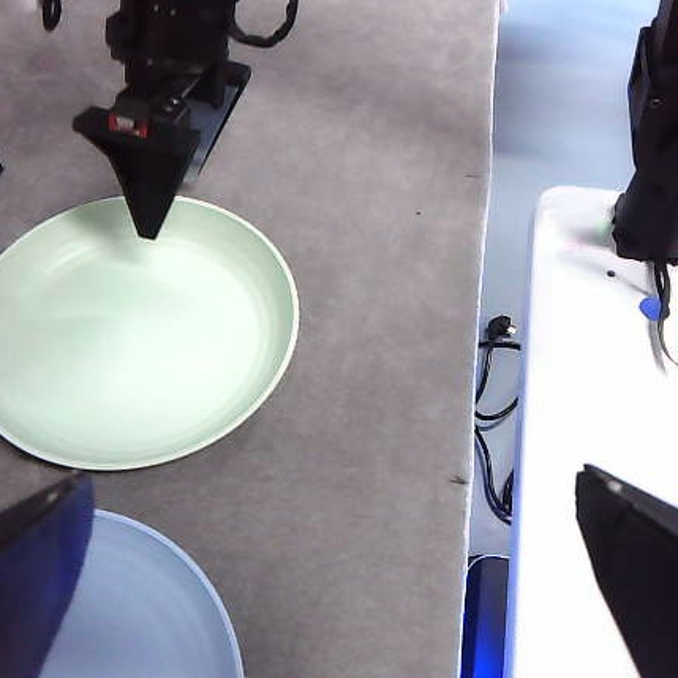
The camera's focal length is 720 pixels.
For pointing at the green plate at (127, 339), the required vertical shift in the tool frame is down.
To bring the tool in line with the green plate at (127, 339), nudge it left.
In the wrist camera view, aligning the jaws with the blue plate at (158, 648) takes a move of 0.09 metres left and 0.19 metres down.
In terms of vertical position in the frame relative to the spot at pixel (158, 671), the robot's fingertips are further up.
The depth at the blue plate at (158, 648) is 0.35 metres.
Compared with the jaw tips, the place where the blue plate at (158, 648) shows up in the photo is lower.
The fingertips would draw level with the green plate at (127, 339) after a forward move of 0.31 metres.
